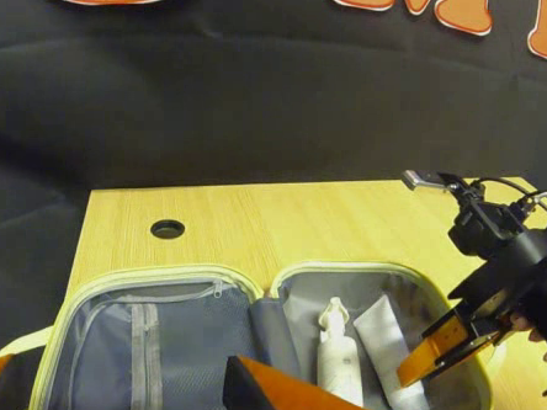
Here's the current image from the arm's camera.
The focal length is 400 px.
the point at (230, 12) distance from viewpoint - 51.7 centimeters.
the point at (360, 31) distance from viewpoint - 59.1 centimeters.
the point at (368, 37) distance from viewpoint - 60.4 centimeters.
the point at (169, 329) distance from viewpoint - 42.2 centimeters.
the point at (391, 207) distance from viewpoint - 81.6 centimeters.
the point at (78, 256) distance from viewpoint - 55.5 centimeters.
